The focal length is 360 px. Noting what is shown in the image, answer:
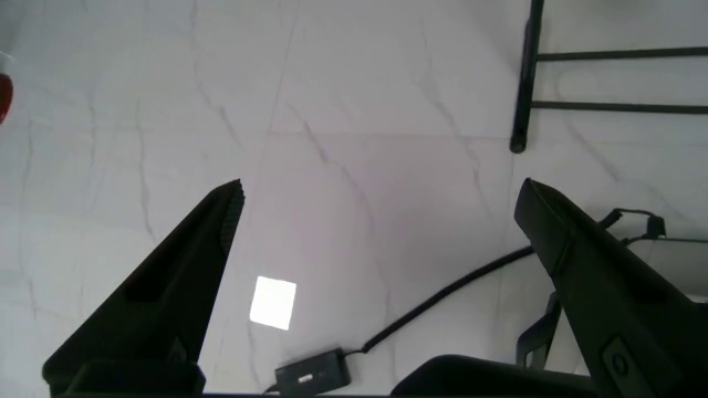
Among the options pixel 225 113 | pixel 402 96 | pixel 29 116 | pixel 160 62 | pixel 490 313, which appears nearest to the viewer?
pixel 490 313

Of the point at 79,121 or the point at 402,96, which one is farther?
the point at 79,121

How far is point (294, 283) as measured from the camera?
3.632 feet

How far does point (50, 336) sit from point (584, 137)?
2.005m

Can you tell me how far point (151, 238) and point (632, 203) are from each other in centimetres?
150.5

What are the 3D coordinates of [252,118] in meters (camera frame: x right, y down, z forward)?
(-0.356, -0.301, 1.297)

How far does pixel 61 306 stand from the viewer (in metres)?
1.431

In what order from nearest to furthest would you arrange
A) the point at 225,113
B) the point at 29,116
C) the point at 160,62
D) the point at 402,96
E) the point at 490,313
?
the point at 490,313
the point at 402,96
the point at 225,113
the point at 160,62
the point at 29,116

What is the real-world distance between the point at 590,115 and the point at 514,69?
0.239 meters

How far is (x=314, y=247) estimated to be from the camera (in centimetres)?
111.0

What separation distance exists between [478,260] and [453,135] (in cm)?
36.4

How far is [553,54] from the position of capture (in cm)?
99.4

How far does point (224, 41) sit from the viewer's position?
142.9 centimetres

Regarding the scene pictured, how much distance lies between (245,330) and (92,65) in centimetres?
148.1

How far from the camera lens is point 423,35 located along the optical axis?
1.147 metres

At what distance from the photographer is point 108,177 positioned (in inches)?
58.23

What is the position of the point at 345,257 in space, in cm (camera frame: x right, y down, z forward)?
(-1.7, 16.4, 107.0)

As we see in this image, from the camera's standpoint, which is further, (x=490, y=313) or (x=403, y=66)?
(x=403, y=66)

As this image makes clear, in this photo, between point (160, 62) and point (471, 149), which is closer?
point (471, 149)

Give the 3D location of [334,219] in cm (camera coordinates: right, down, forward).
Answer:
(-5.1, 5.4, 110.8)

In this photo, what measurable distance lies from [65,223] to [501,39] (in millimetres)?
1816

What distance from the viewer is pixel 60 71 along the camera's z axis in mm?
1756

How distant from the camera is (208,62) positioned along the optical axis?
1432 millimetres
